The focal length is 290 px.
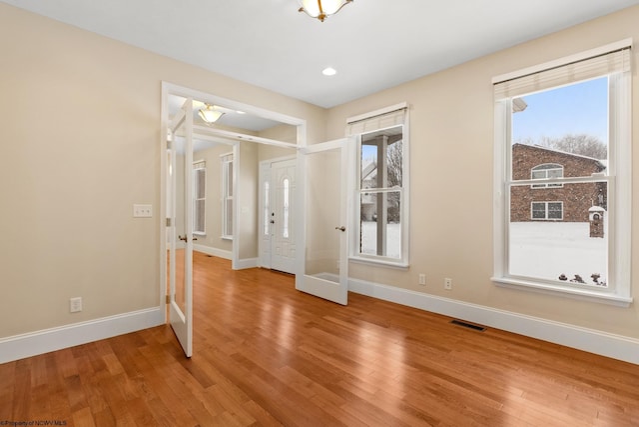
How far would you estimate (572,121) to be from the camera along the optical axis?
274 cm

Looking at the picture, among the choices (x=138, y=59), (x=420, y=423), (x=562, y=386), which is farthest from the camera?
(x=138, y=59)

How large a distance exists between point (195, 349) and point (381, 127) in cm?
340

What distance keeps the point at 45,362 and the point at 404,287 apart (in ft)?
11.9

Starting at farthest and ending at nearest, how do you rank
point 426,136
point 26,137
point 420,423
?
point 426,136
point 26,137
point 420,423

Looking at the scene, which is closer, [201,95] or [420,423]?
[420,423]

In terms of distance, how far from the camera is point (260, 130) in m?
6.17

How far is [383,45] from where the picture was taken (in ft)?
9.70

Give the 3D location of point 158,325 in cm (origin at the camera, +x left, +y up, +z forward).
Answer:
(170, -118, 310)

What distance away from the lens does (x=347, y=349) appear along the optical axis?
258cm

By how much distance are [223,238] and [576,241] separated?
20.8 ft

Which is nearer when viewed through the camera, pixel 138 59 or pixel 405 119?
pixel 138 59

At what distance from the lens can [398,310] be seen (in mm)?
3617

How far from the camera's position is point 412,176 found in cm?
380

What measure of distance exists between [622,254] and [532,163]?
1052mm

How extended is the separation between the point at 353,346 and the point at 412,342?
564 mm

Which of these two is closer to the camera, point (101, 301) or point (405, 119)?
point (101, 301)

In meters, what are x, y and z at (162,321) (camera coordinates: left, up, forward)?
(1.67, -1.15, 3.13)

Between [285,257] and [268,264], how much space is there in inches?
24.1

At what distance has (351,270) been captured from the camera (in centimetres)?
447

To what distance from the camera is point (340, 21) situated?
2584mm

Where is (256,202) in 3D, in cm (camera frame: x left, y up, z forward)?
(137, 24, 633)

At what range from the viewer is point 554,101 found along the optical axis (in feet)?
9.34
